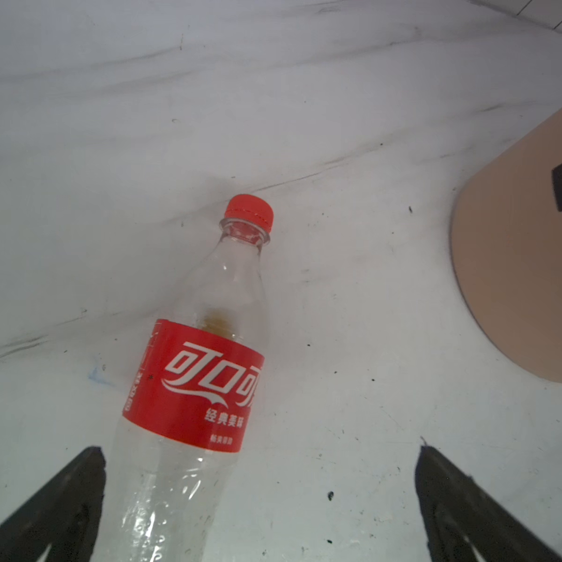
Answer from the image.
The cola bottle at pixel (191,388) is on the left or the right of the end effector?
Left.
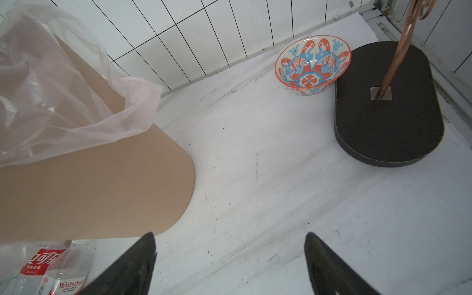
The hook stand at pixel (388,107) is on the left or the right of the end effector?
Right.
